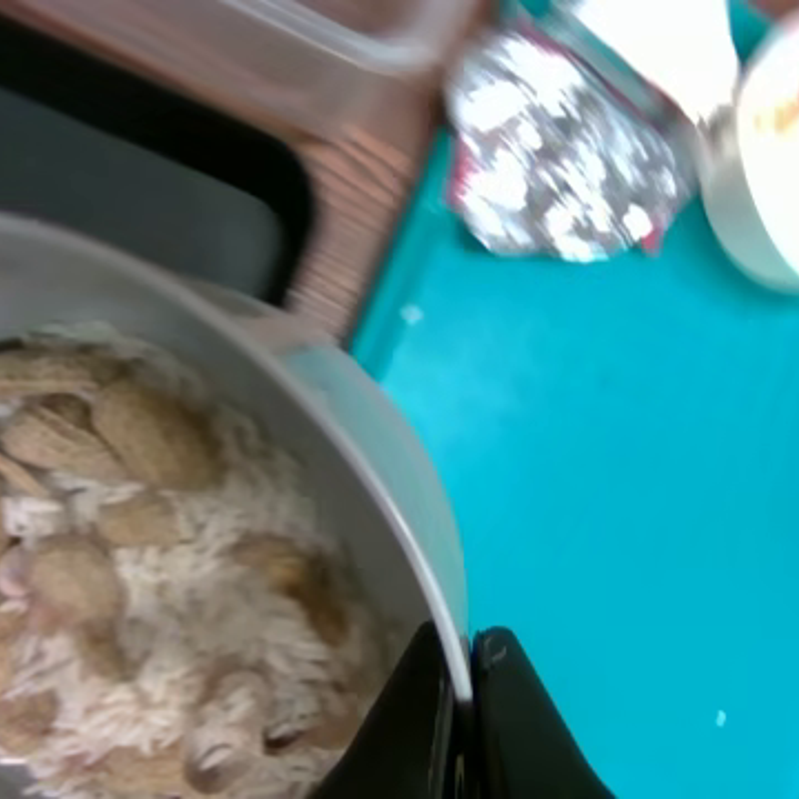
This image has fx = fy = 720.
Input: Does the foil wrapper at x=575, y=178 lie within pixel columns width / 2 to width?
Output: Yes.
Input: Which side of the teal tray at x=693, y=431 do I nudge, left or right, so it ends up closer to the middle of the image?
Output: Right.
